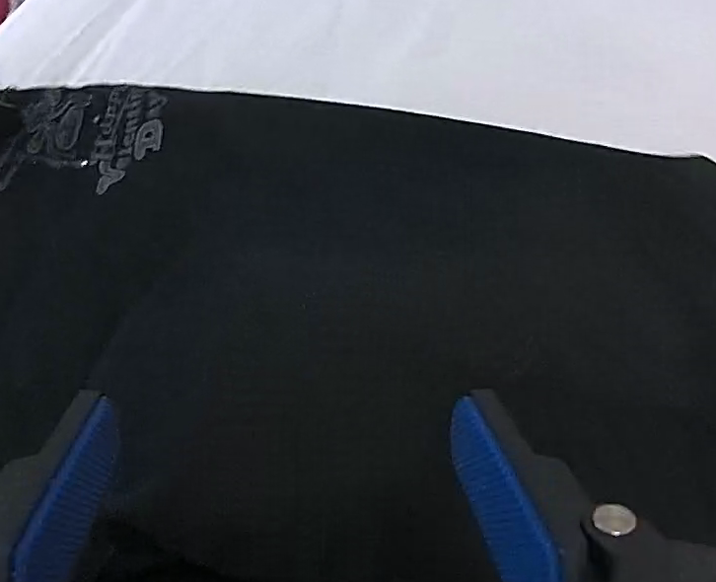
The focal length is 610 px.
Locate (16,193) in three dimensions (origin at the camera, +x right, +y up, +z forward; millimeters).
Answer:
(-168, 46, 263)

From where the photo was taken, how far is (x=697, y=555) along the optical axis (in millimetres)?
71

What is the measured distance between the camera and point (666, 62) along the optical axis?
302 mm

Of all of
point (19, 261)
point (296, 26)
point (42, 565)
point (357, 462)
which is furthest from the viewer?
point (296, 26)

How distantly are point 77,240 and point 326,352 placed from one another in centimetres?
12.5

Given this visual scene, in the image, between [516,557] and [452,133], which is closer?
[516,557]

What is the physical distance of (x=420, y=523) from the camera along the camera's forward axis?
0.17 metres

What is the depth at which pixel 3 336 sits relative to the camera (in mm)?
222

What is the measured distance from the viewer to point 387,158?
0.26 metres

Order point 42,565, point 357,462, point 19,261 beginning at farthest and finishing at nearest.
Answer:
1. point 19,261
2. point 357,462
3. point 42,565

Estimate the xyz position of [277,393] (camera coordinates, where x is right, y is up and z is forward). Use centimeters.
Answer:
(-2.6, -3.4, 20.1)

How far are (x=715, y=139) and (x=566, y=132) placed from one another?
0.279ft

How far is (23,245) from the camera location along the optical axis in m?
0.25

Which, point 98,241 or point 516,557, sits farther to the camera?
point 98,241

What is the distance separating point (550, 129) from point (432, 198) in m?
0.08

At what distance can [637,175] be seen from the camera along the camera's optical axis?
241mm

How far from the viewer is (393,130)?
0.868ft

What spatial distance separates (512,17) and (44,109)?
0.916 ft

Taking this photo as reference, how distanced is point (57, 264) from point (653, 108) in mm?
303

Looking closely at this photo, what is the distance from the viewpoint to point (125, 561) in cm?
17.0

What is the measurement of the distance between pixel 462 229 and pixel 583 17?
0.645 feet

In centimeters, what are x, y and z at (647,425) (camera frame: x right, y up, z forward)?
(10.0, -4.7, 18.7)

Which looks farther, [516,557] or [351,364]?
[351,364]
